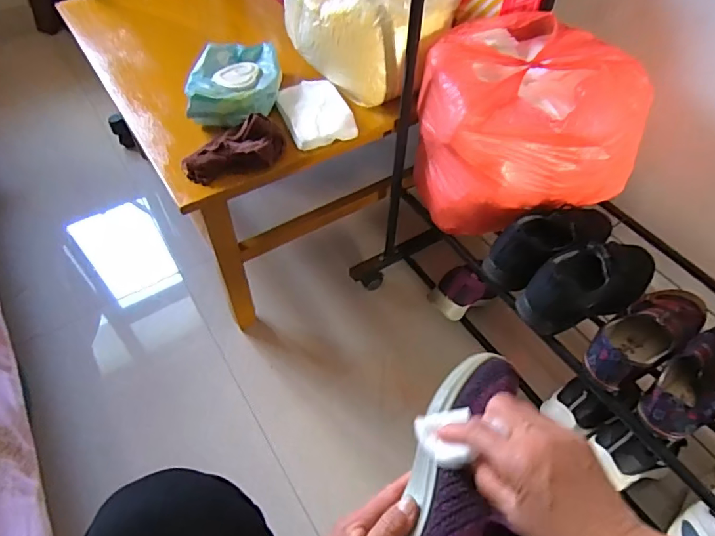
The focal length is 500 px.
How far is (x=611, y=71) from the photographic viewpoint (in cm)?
68.8

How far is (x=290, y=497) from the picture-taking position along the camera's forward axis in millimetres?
834

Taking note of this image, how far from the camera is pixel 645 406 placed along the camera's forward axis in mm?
621

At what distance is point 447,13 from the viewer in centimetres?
78.0

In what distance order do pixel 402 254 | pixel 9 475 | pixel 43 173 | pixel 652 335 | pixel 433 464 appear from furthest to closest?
pixel 43 173, pixel 402 254, pixel 652 335, pixel 9 475, pixel 433 464

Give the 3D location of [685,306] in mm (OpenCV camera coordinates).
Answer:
(472, 55, 711)

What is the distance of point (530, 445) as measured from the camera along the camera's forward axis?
0.338 meters

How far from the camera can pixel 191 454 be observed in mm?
862

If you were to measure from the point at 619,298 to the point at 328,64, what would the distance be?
0.592m

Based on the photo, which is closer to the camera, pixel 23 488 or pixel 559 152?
pixel 23 488

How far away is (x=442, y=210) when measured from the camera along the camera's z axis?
80.3 centimetres

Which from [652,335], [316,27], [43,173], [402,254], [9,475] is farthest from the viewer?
[43,173]

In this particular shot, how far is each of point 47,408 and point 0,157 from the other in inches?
36.16

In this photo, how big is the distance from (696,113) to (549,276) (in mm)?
414

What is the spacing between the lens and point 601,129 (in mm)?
671

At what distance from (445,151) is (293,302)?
48.7 cm

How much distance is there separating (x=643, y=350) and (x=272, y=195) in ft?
2.686

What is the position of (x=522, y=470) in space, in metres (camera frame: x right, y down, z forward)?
(0.110, 0.135, 0.332)

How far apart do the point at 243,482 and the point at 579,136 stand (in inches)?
29.28

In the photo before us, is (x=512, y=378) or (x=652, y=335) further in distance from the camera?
(x=652, y=335)

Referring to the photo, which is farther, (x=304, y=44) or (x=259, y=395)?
(x=259, y=395)

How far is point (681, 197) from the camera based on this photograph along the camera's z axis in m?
0.880

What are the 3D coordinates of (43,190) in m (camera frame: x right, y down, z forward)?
(-0.988, -0.244, 1.563)
